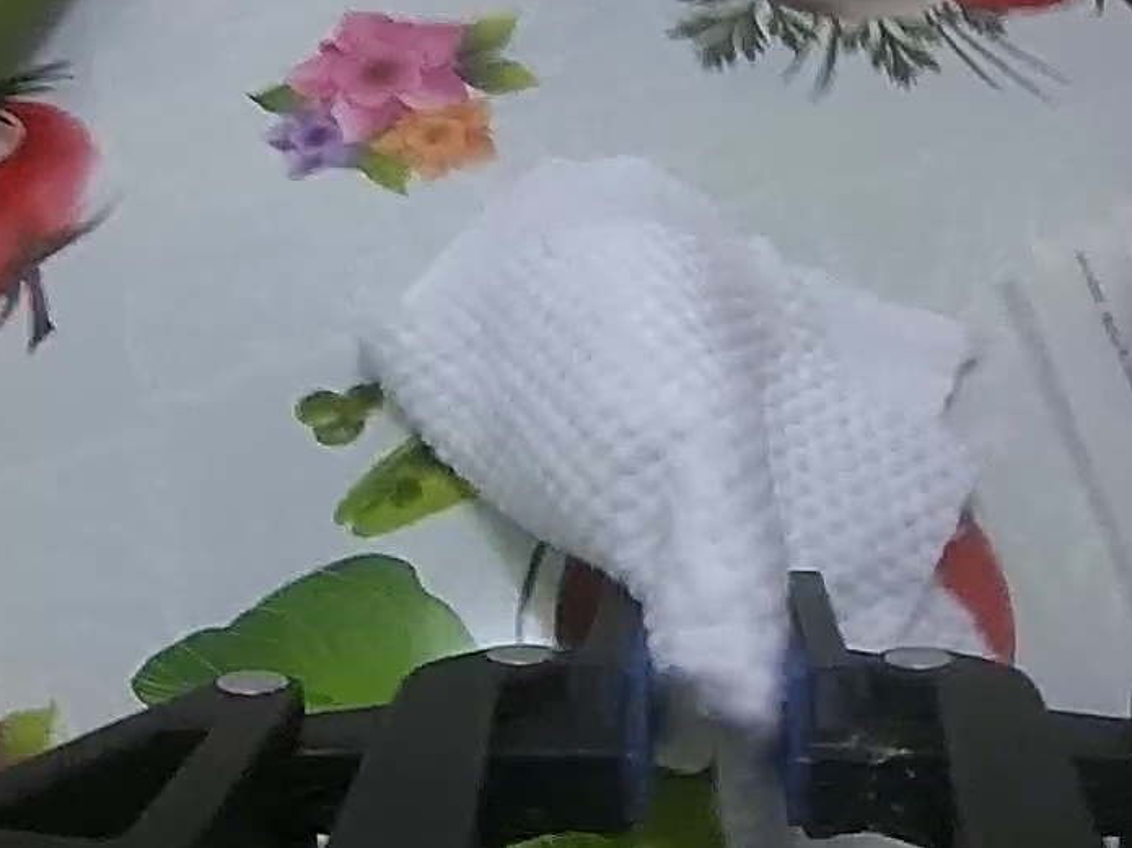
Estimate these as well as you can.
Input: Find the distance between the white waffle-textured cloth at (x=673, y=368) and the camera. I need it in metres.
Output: 0.156
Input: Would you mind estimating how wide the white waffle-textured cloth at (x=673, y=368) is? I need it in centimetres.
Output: 9.1
